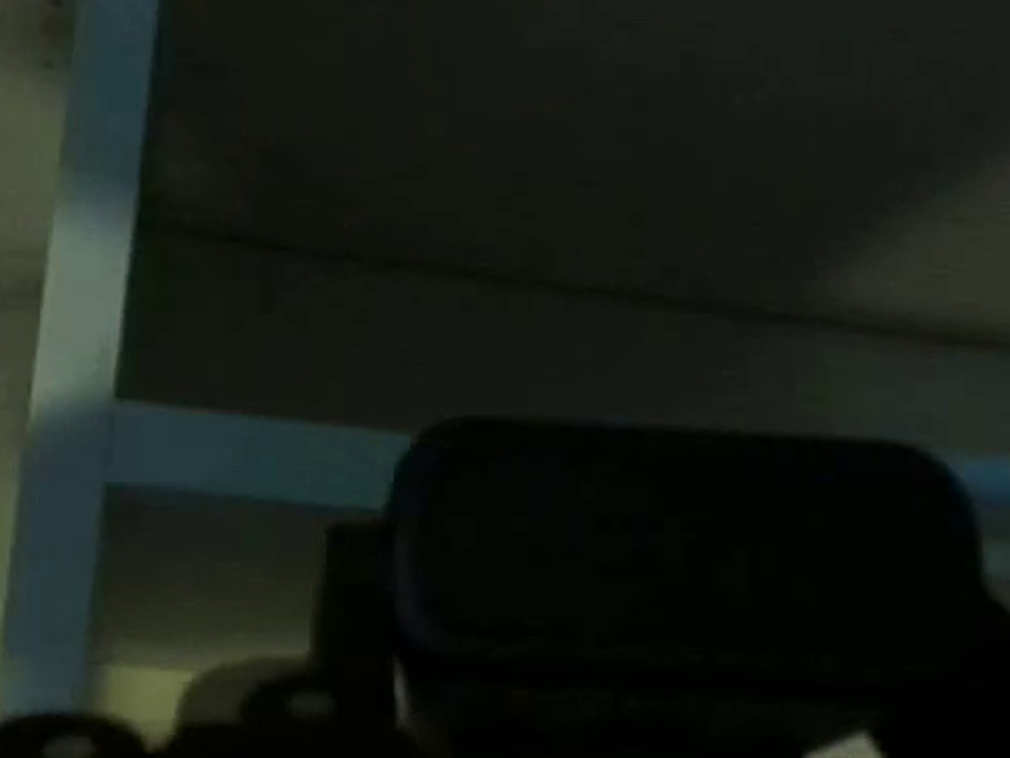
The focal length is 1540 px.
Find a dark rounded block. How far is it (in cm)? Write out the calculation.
Position in the image: (680, 548)
Endpoints: (394, 541), (984, 577)
Size in the image = √((984 - 394)² + (577 - 541)²) = 591 px
True size ≈ 5.1 cm
Depth = focal length · true size / size in the image = 1540 · 5.1 / 591 = 13.3 cm
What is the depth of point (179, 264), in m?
0.659
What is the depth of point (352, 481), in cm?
24.8
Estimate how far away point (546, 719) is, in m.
0.137
